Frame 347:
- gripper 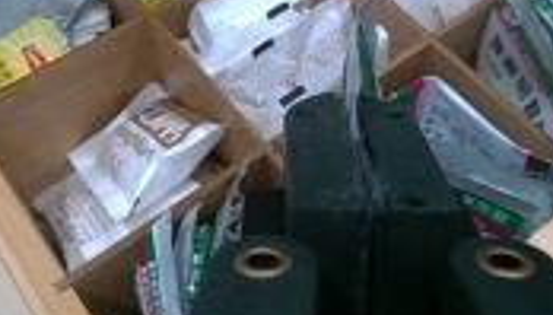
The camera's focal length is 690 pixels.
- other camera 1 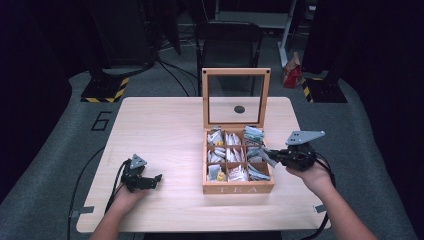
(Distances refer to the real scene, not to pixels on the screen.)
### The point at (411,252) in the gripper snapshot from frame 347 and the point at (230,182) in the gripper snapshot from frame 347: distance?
The point at (230,182) in the gripper snapshot from frame 347 lies at a distance from the point at (411,252) in the gripper snapshot from frame 347 of about 12.9 centimetres.

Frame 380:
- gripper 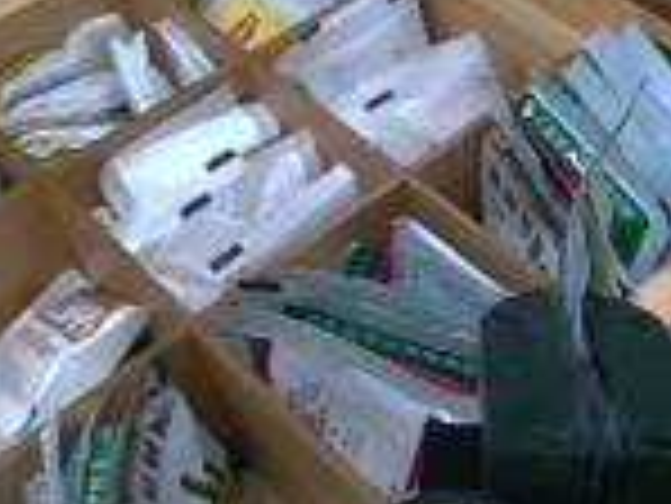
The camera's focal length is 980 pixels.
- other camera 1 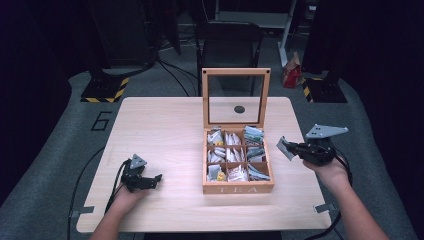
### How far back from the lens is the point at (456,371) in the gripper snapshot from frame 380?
The estimated depth of the point at (456,371) in the gripper snapshot from frame 380 from the camera is 23.4 centimetres.

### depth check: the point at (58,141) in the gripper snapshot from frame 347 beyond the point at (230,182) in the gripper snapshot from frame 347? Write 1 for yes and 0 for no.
1

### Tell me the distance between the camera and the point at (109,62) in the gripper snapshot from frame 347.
The point at (109,62) in the gripper snapshot from frame 347 sits 24.3 centimetres from the camera.

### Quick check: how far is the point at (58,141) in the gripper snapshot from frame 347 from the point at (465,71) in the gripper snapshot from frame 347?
The 3D distance between the point at (58,141) in the gripper snapshot from frame 347 and the point at (465,71) in the gripper snapshot from frame 347 comes to 14.8 centimetres.

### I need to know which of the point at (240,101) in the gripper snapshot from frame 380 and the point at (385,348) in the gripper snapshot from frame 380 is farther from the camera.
As for the point at (240,101) in the gripper snapshot from frame 380 and the point at (385,348) in the gripper snapshot from frame 380, the farther away is the point at (240,101) in the gripper snapshot from frame 380.

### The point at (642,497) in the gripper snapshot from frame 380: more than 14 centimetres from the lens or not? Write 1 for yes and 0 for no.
0

